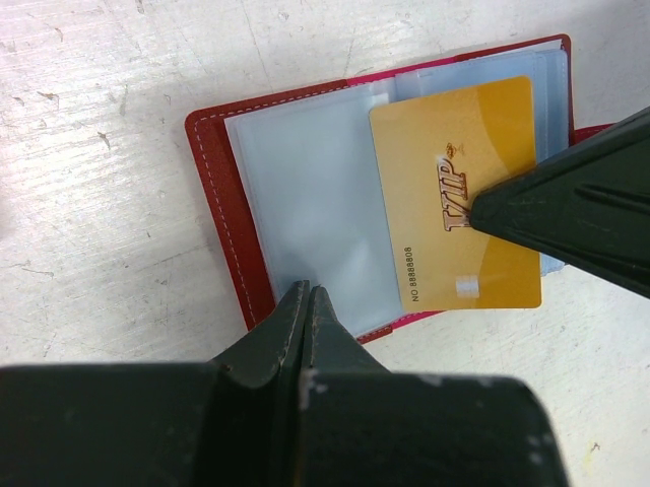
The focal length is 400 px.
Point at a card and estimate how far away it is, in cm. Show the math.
Position in the image: (445, 146)
Edge pixels: (451, 91), (460, 307)
Size in the image = sqrt((460 - 451)^2 + (307 - 91)^2) = 216 px
True size: about 8.2 cm
Depth = focal length * true size / size in the image = 400 * 8.2 / 216 = 15.2 cm
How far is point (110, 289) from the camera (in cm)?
13.3
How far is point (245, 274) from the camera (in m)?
0.145
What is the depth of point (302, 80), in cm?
13.7
